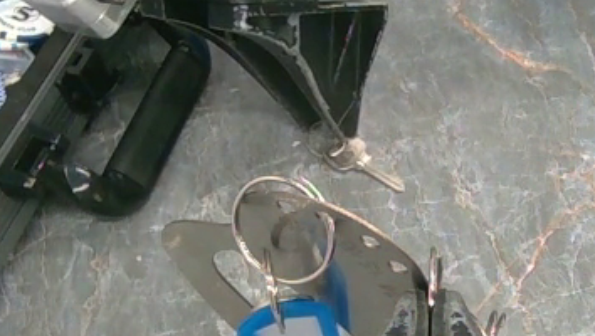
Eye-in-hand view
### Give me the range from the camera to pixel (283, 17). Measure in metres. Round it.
0.35 m

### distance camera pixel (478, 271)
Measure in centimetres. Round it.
38 cm

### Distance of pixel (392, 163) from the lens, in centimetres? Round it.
43 cm

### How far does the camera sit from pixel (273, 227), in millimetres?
153 mm

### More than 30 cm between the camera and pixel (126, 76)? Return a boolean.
True

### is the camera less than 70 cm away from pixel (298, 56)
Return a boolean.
True

